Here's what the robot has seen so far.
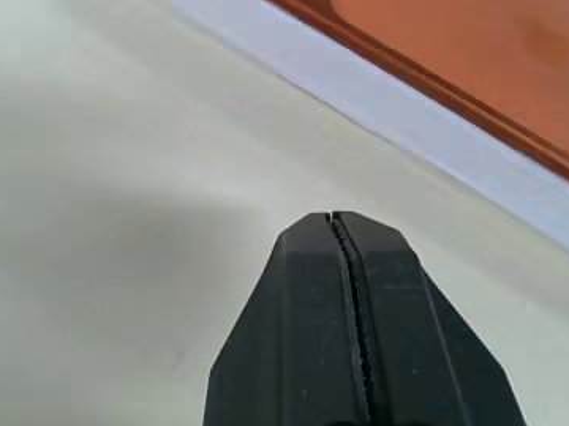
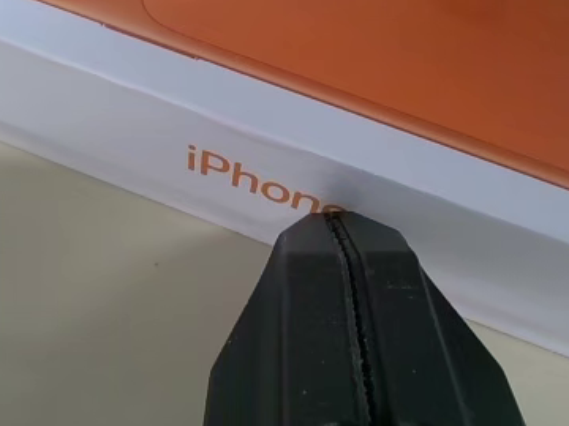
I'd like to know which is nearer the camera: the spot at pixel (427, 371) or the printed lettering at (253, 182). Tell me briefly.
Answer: Pretty sure it's the spot at pixel (427, 371).
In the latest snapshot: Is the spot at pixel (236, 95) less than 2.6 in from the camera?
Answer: No.
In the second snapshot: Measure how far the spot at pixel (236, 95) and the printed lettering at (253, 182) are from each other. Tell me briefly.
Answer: Roughly 0.6 in.
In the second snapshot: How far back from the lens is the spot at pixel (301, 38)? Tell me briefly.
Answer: The depth is 3.8 in.
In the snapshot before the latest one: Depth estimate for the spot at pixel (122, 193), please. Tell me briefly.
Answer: Roughly 5.7 in.
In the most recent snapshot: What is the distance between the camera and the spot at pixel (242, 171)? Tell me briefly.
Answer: Looks like 3.8 in.
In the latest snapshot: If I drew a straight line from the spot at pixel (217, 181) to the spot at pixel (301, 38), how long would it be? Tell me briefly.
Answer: Somewhere around 1.0 in.
